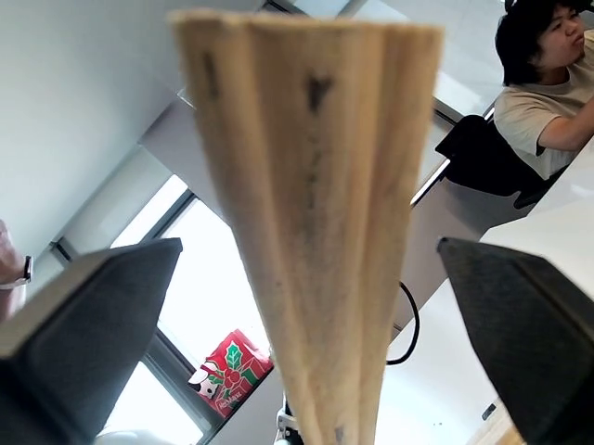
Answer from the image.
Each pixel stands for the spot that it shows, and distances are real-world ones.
[request] How far do you reckon pixel (339, 159) is from pixel (578, 20)? Round it.
[reply] Approximately 126 cm.
[request] Camera-to-pixel (578, 20) range? Round it.
[reply] Approximately 79 cm.
[request] Pixel (446, 246) farther than pixel (339, 159) by? Round it.
[reply] Approximately 3 cm.
